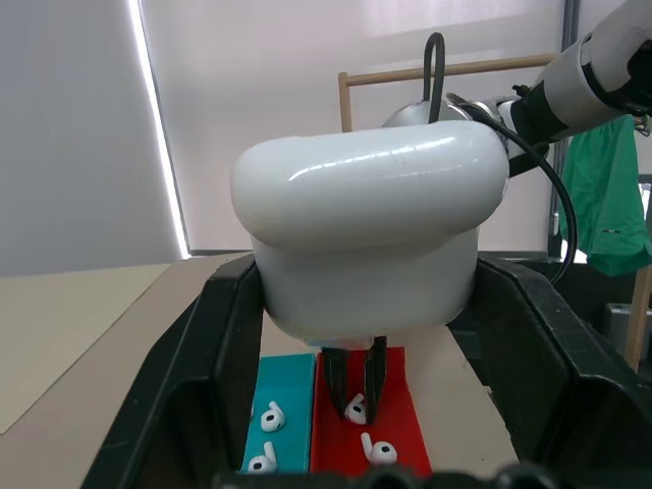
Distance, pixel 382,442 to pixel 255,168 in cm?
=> 24.5
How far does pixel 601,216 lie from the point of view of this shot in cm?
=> 75.7
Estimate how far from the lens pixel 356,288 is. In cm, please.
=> 8.7
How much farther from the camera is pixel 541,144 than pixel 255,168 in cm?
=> 25.3
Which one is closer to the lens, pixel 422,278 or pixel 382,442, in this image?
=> pixel 422,278
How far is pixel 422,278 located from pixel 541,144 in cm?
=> 30.4
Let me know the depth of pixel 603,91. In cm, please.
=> 26.4
